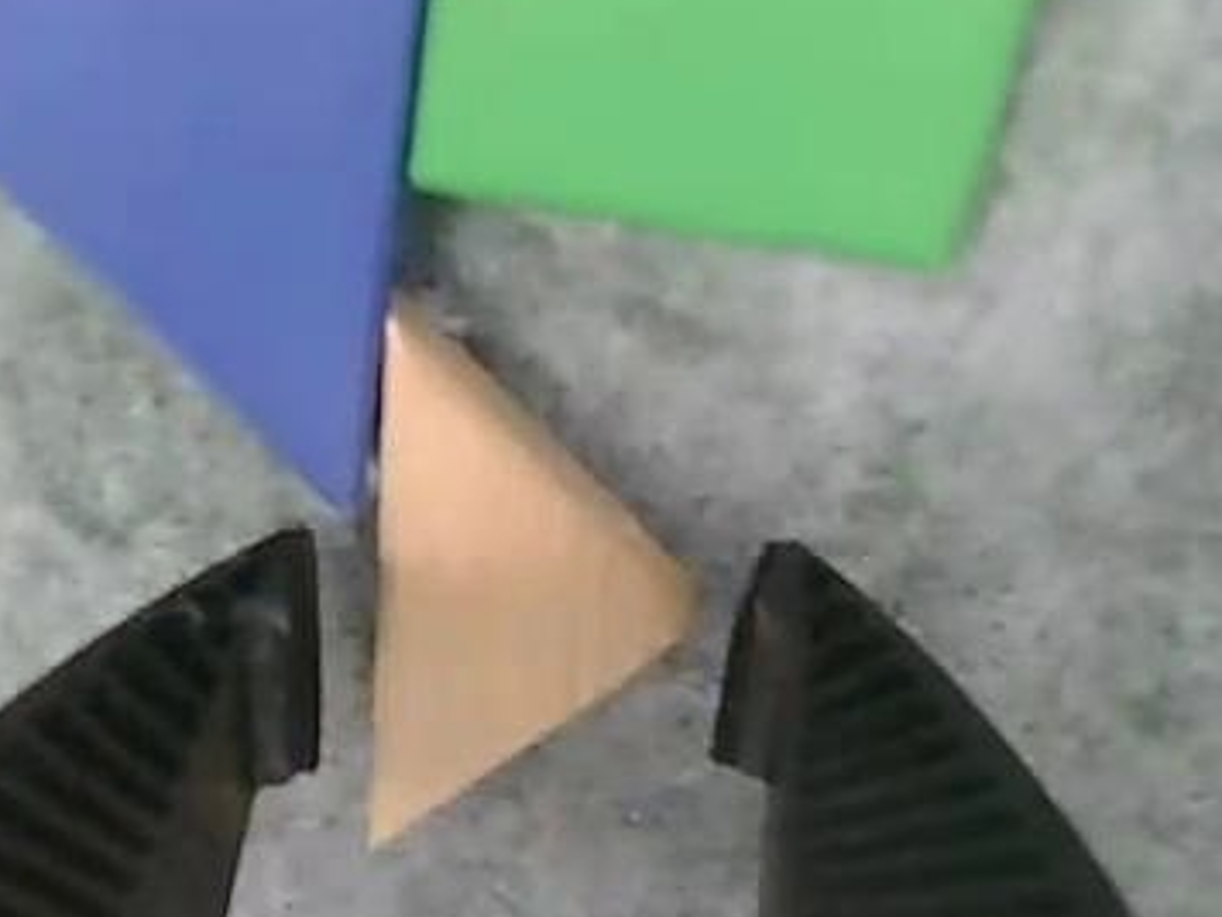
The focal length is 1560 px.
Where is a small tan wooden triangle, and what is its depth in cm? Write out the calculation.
Location: (489, 544)
Edges: (378, 574), (690, 583)
Size in the image = sqrt((690 - 378)**2 + (583 - 574)**2) = 312 px
Real size ~ 2.3 cm
Distance from the camera = focal length * real size / size in the image = 1560 * 2.3 / 312 = 11.5 cm
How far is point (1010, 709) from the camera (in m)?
0.125
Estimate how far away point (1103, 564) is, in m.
0.118
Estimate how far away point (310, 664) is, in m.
0.115
